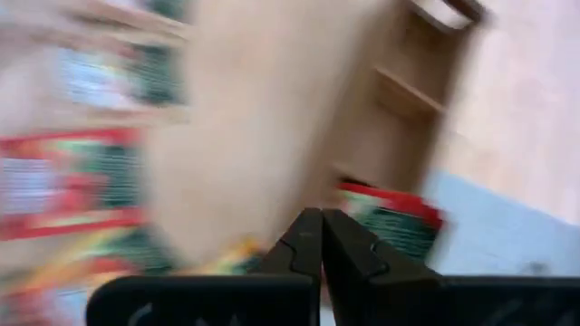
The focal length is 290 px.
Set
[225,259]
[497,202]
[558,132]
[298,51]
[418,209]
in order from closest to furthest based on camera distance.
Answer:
[418,209] < [225,259] < [298,51] < [497,202] < [558,132]

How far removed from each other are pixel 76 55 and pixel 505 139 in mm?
373

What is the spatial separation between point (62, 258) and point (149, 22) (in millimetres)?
167

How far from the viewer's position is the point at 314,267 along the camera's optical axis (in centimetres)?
6.2

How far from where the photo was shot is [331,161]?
238mm

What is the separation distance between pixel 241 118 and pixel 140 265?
0.123 m

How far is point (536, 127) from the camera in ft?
1.006

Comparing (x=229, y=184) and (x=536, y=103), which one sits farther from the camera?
(x=536, y=103)

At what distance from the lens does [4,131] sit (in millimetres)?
180

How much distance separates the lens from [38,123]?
185 mm

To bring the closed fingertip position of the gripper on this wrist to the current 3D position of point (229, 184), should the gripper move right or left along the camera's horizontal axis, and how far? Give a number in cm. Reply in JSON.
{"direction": "left", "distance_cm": 5.6}

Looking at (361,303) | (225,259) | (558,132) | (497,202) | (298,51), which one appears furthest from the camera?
(558,132)

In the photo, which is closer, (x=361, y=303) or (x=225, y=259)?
(x=361, y=303)

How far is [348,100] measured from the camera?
0.248 m

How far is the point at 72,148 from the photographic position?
0.621 ft

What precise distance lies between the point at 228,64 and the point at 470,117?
0.232 m

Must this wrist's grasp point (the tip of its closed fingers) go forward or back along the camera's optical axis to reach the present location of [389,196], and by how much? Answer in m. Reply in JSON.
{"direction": "forward", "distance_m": 0.080}

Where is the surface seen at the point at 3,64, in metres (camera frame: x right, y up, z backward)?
(-0.178, 0.062, -0.180)

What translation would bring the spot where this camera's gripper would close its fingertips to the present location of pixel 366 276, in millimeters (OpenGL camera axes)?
(5, -4, 50)

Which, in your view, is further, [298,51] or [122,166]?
[298,51]

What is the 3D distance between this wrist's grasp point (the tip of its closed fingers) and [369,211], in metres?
0.088

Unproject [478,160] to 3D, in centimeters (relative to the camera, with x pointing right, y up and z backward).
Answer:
(18.1, 0.4, -28.1)

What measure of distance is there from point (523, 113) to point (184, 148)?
334mm

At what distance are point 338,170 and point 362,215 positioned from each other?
0.191 feet

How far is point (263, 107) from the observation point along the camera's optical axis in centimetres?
22.7

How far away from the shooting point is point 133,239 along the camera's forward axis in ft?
0.636

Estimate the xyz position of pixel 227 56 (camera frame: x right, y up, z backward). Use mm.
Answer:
(-48, 83, -222)
